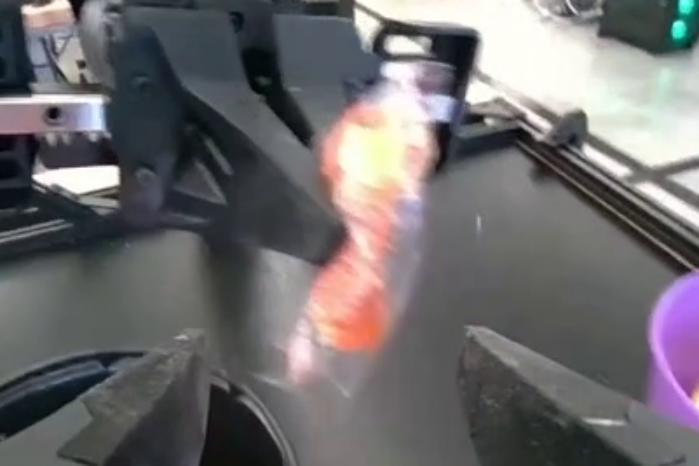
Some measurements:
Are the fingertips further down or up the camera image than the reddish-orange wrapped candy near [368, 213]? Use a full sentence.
In the camera image, the fingertips appear further down.
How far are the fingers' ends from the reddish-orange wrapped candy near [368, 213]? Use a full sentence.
The distance from the fingertips to the reddish-orange wrapped candy near [368, 213] is 29mm.
